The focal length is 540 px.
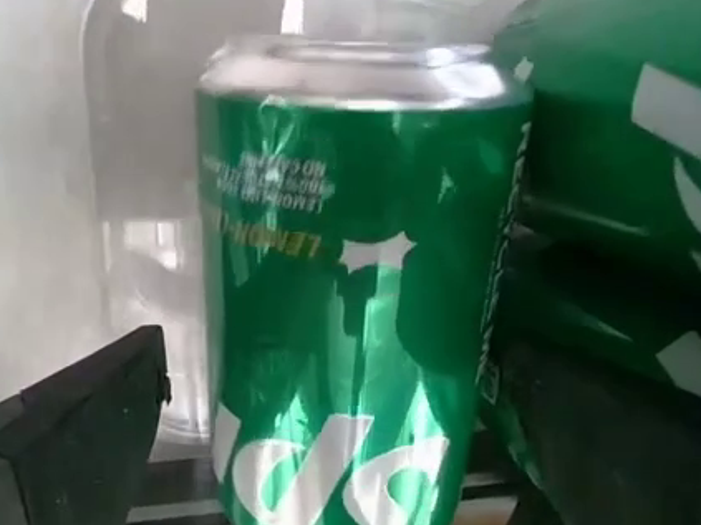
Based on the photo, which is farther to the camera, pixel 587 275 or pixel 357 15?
pixel 357 15

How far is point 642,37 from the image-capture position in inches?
2.85

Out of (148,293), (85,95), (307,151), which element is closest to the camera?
(307,151)

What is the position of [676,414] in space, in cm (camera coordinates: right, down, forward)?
(4.1, 1.9, 7.2)

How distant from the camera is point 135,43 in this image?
118 millimetres

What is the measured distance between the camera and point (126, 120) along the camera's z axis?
124 mm

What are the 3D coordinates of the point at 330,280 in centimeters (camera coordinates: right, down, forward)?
(-0.3, 0.2, 7.3)

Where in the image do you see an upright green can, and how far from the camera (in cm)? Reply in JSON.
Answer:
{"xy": [357, 288], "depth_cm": 7.3}

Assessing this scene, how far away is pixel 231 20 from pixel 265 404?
0.295 ft

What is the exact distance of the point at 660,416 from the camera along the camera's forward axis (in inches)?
2.84

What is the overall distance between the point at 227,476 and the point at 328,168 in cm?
5.5

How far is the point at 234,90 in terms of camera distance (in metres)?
0.068

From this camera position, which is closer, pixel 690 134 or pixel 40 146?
pixel 690 134

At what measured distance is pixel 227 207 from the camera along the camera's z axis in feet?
0.239

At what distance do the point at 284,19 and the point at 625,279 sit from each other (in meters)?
0.092

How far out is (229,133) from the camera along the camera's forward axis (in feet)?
0.226

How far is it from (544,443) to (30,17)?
13.5cm

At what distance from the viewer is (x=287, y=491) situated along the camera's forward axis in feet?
0.275
